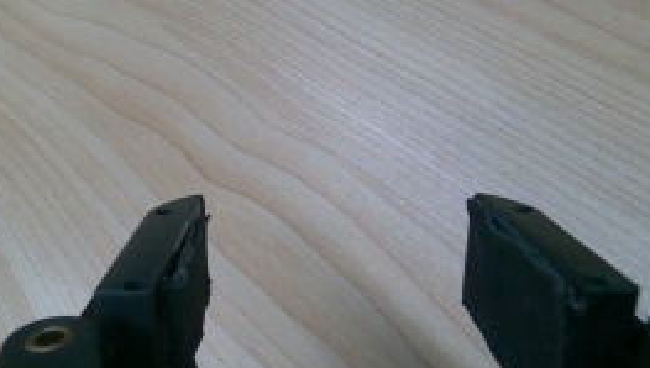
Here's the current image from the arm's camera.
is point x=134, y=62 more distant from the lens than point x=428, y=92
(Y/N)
Y
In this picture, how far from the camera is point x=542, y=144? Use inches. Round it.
The depth is 6 inches.
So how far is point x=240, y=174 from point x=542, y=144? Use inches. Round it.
Looks like 4 inches.
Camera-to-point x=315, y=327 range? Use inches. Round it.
The depth is 6 inches.
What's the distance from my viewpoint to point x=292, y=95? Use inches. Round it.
7 inches, roughly.
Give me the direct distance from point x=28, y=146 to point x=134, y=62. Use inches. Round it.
Roughly 2 inches in a straight line.
